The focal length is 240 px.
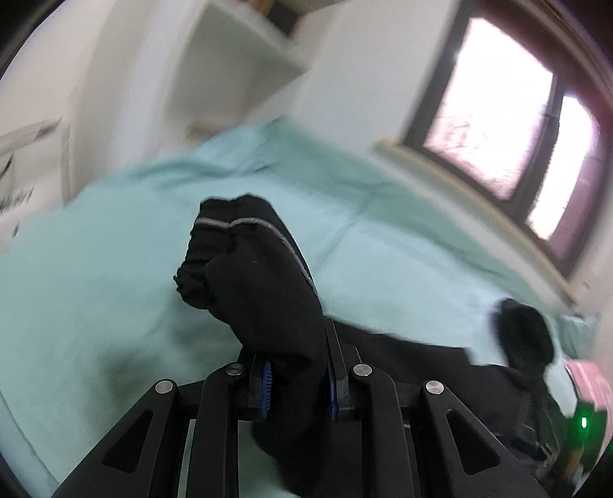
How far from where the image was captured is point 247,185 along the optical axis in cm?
47.6

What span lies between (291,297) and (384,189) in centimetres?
68.7

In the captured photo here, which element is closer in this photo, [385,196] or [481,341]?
[481,341]

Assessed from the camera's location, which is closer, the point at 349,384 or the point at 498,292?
the point at 349,384

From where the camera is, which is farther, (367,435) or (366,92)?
(366,92)

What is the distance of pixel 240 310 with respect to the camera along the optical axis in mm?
94

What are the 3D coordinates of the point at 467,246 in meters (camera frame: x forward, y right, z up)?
(0.660, 0.555, 0.048)

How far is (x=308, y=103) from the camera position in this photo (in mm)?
700

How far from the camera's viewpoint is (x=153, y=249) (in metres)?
0.238

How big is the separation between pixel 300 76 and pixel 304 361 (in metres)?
0.899

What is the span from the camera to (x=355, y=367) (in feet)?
0.254

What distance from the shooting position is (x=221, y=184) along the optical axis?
428 millimetres

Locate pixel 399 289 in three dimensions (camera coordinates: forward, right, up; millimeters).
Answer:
(382, 165, -50)

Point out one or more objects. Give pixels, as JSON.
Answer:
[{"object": "dark-framed window", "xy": [509, 111]}, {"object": "pink pillow", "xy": [586, 383]}]

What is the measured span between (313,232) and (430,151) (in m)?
0.645

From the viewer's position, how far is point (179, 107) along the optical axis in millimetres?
513

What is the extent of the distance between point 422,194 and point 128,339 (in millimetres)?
837

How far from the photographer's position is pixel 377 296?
0.342m
